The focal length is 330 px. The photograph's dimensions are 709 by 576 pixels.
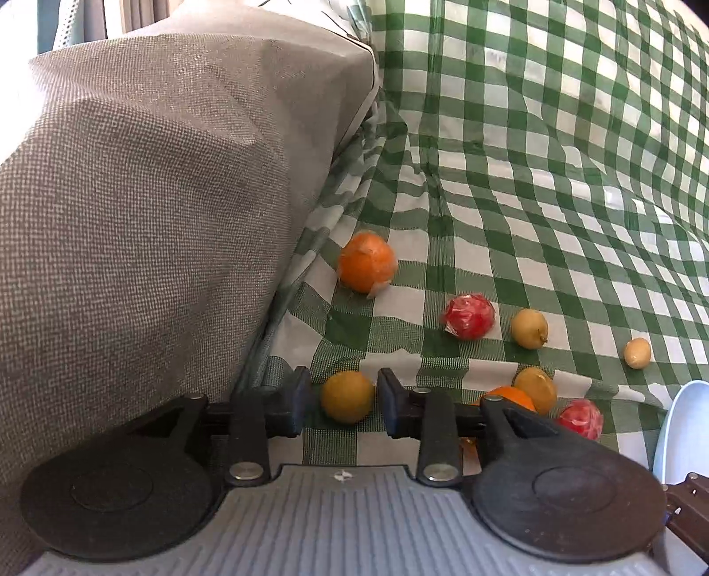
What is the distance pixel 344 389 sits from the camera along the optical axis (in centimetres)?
15.0

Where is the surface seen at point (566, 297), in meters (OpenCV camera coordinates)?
(0.183, 0.002, 0.229)

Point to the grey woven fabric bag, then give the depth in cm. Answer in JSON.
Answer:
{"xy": [155, 200], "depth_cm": 8.2}

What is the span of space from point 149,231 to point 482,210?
0.289 meters

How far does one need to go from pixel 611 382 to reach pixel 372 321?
0.188 m

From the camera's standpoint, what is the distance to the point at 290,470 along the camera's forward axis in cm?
6.1

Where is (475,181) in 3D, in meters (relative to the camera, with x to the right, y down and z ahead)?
(0.145, -0.127, 0.333)

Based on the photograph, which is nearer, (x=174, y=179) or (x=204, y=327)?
(x=174, y=179)

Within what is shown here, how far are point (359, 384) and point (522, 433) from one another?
87 millimetres

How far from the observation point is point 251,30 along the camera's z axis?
0.153 meters

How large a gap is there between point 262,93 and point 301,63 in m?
0.048

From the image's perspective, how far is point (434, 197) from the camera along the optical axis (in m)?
0.292

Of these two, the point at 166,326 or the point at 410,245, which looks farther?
the point at 410,245

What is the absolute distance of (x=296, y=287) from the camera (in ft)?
0.589

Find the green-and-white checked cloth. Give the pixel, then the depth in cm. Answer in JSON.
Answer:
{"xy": [532, 186], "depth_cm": 33.3}

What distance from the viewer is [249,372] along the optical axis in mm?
142

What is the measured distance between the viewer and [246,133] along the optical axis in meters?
0.111

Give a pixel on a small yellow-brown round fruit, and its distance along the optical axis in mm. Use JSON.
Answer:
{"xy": [347, 397], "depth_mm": 148}

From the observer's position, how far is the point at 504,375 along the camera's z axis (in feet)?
0.561

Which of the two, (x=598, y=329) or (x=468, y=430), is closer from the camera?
(x=468, y=430)
